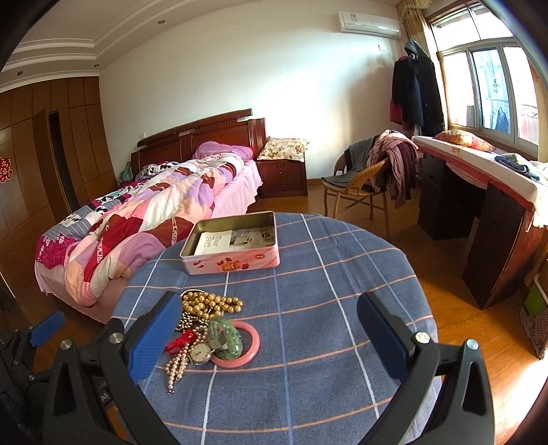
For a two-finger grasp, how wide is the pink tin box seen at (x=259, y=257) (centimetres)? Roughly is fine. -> 21 cm
